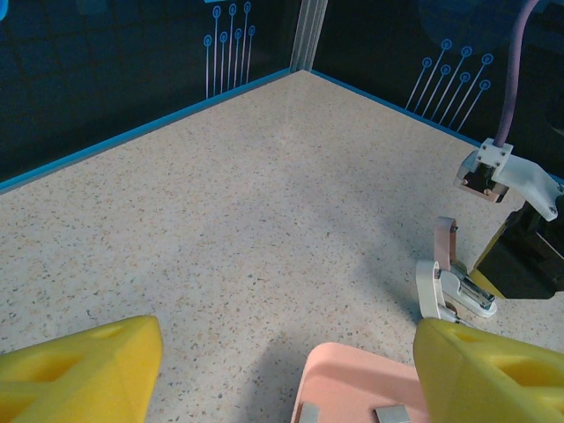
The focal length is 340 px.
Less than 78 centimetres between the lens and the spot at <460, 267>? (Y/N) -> Y
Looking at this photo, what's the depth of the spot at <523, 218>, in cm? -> 27.0 centimetres
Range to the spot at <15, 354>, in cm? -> 6.9 centimetres
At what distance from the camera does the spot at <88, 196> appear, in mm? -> 367 millimetres
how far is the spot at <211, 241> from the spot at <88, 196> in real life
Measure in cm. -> 14.4 centimetres
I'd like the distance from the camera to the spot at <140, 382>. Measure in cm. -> 8.2 centimetres
